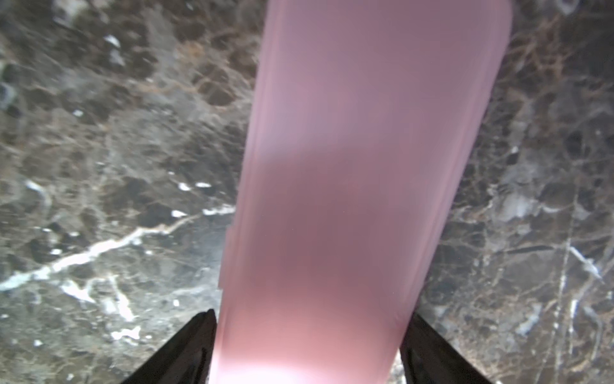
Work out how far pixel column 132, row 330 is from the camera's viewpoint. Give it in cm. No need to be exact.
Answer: approximately 12cm
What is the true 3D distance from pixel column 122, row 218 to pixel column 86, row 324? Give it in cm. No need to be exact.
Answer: approximately 7cm
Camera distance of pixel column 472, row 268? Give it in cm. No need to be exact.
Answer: approximately 9cm
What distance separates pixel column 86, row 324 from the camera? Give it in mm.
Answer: approximately 124mm
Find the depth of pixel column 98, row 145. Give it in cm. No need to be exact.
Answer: approximately 10cm
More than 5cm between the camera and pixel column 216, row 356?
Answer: yep
